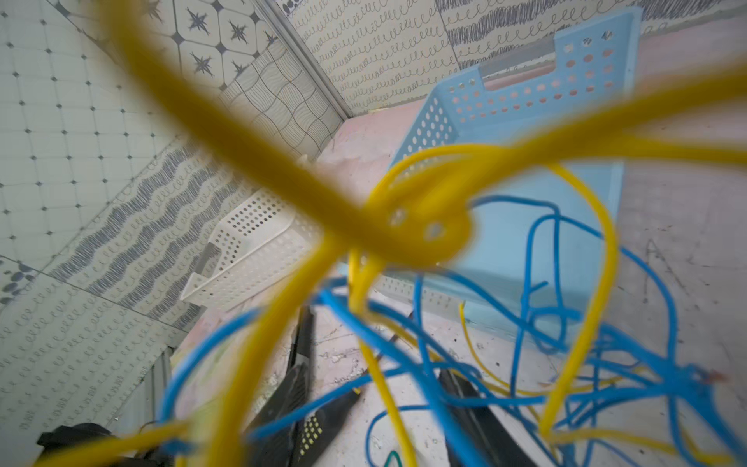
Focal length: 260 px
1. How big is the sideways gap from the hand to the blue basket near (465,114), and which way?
right 13.5 cm
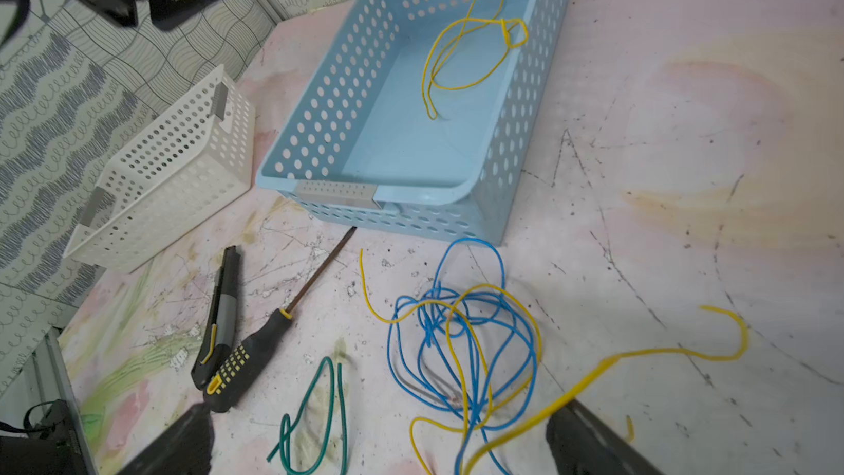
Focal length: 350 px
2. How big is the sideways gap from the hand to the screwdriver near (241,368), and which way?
left 11.8 cm
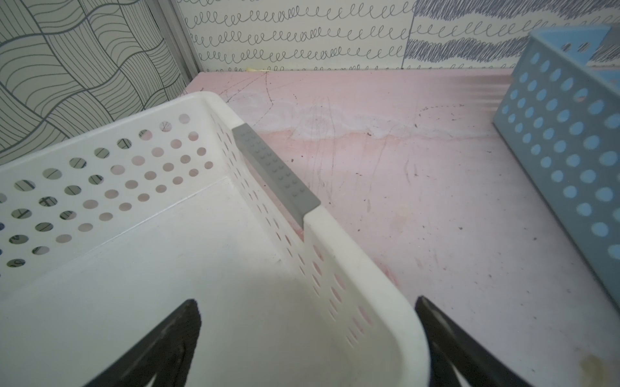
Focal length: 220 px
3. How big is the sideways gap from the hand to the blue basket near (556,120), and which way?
right 19.6 cm
